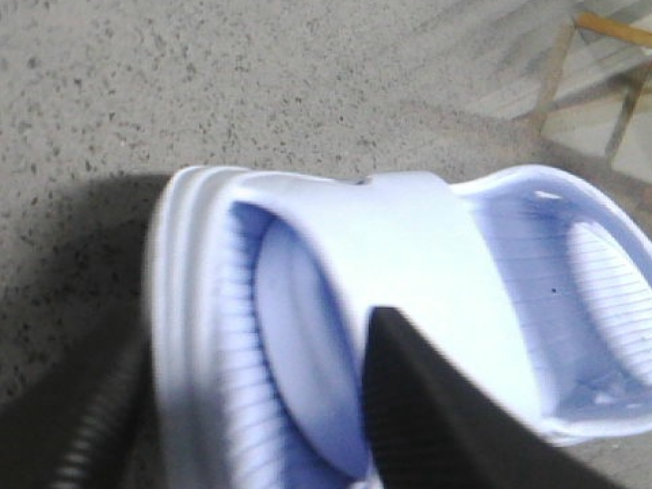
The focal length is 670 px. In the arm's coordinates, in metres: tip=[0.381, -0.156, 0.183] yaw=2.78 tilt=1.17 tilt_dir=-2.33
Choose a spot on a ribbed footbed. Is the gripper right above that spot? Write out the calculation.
Ribbed footbed: at (278, 473)
Going straight down, the gripper lands at: (161, 387)
Error right in the image ≈ 0.031 m
Error up in the image ≈ -0.010 m
Image right, in the arm's axes = (cos(yaw), sin(yaw)) = (cos(2.78), sin(2.78)) = (-0.935, 0.354)
Image up, in the arm's axes = (-sin(yaw), cos(yaw)) = (-0.354, -0.935)
Move = error right × image right + error up × image up = 0.031 × (-0.935, 0.354) + (-0.010) × (-0.354, -0.935) = (-0.025, 0.020) m
Goal = tip + move = (0.381, -0.156) + (-0.025, 0.020) = (0.356, -0.136) m
Length of the move = √((-0.025)² + 0.020²) = 0.032 m
Lined up (within 0.02 m)? 0.032 ≥ 0.02, so no
